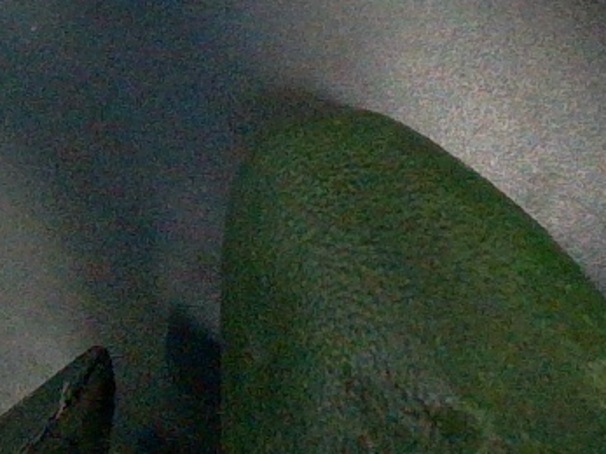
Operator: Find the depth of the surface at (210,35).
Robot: 107mm.
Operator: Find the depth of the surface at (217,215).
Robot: 111mm.
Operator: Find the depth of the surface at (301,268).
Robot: 74mm.
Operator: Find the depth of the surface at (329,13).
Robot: 105mm.
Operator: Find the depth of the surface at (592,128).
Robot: 107mm.
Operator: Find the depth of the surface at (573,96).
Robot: 106mm.
